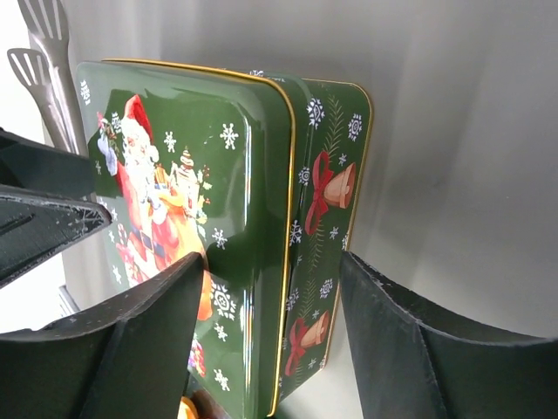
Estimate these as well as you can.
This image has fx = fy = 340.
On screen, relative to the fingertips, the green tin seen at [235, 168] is higher.
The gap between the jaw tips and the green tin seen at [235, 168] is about 49 mm.
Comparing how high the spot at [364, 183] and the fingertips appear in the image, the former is higher.
